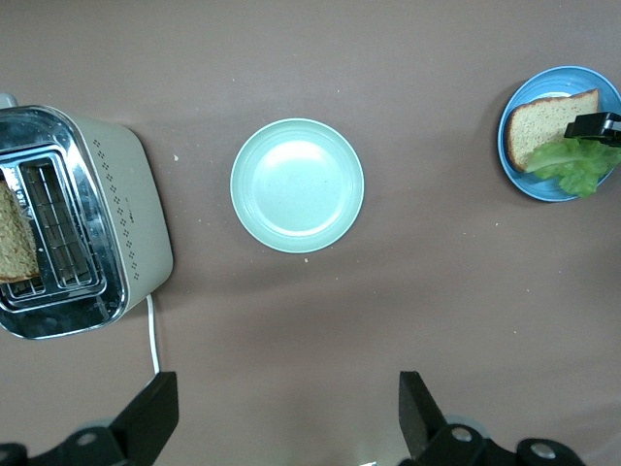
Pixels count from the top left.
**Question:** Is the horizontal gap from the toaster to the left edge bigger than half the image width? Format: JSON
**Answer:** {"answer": "no"}

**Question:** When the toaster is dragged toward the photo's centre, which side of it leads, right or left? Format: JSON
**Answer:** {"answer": "right"}

